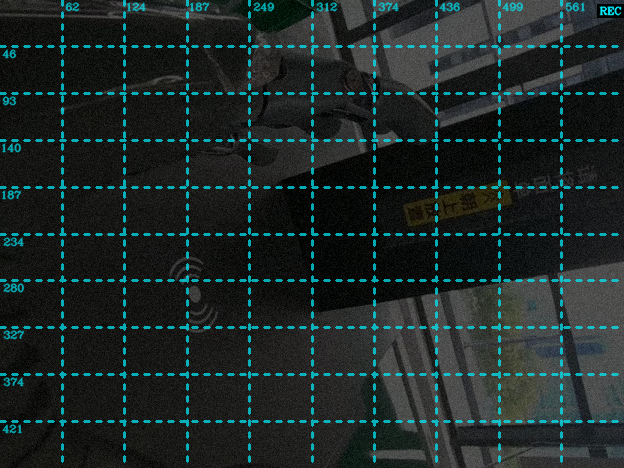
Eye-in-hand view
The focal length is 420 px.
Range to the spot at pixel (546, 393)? 3.08m
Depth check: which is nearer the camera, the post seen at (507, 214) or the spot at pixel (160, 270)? The spot at pixel (160, 270)
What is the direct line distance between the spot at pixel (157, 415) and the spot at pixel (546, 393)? 3.57m
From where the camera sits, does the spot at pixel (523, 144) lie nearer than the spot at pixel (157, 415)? No
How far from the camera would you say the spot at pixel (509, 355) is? 3.13m
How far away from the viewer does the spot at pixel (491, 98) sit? 2.48m
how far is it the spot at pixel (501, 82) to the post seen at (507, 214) 2.39m
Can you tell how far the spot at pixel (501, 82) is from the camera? 2.37m
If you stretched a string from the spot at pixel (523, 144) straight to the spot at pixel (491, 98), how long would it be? 2.45m
